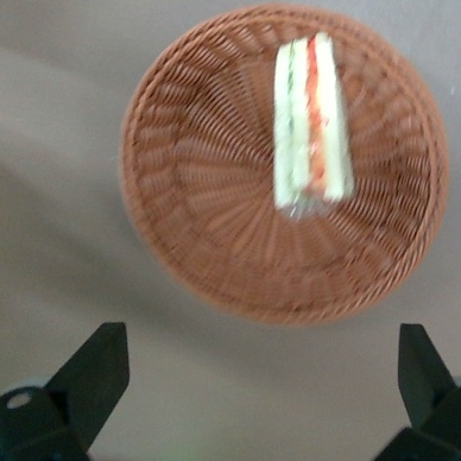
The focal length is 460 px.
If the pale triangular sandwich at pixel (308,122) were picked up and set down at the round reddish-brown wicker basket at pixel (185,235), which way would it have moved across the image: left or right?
Left.
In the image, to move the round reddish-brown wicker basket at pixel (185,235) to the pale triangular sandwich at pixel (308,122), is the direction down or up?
Up.
